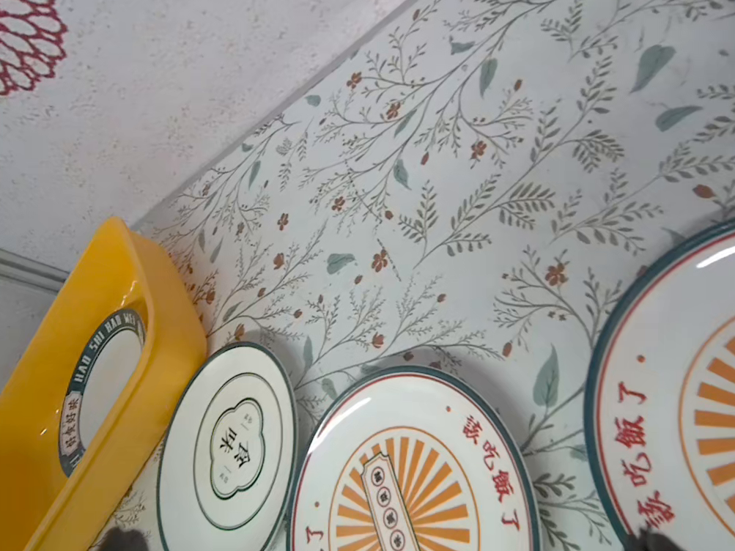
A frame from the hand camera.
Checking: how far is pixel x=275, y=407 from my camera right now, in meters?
Around 0.404 meters.
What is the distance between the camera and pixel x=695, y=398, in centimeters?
Around 22.4 centimeters.
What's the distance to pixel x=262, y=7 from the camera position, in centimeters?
Around 51.3 centimeters.
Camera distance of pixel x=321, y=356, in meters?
Around 0.397 meters.
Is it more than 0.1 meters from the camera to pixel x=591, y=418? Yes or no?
Yes.
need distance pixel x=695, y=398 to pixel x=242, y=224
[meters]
Around 0.435 meters.
